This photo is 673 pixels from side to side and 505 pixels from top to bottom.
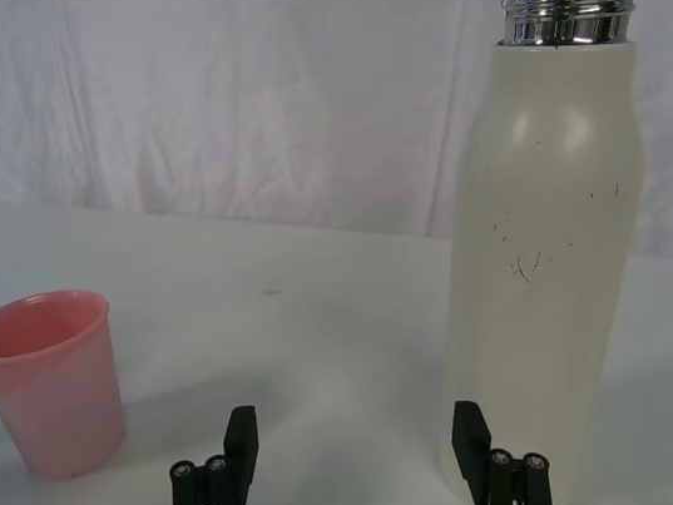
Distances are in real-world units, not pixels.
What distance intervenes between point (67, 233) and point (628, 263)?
0.639 meters

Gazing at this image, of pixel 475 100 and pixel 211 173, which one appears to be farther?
pixel 211 173

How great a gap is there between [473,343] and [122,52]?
0.651 m

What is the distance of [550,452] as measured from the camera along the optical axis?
0.209 m

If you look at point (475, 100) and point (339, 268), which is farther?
point (475, 100)

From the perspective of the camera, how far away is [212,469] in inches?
5.69

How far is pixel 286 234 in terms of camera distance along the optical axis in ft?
1.890

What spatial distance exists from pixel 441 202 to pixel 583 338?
15.94 inches

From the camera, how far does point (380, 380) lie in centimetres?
32.5

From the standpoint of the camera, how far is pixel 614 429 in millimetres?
274

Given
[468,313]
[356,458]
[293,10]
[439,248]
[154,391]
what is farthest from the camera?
[293,10]

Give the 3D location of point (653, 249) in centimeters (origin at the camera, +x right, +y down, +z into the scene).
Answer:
(34.6, -0.3, 53.4)

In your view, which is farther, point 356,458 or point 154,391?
point 154,391

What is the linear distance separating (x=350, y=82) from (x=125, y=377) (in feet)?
1.308

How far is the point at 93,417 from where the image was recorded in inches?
10.17

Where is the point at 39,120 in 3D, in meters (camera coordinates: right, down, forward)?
(-0.454, -0.201, 0.751)

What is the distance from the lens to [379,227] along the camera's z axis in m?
0.623

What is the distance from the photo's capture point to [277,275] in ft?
1.574

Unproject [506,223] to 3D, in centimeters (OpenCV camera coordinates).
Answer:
(6.1, -1.0, 17.8)

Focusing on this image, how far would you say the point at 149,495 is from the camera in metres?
0.248

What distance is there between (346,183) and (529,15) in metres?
0.457

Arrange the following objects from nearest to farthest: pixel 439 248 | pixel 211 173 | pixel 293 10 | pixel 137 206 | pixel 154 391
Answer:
pixel 154 391, pixel 439 248, pixel 293 10, pixel 211 173, pixel 137 206

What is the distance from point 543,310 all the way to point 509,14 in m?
0.108
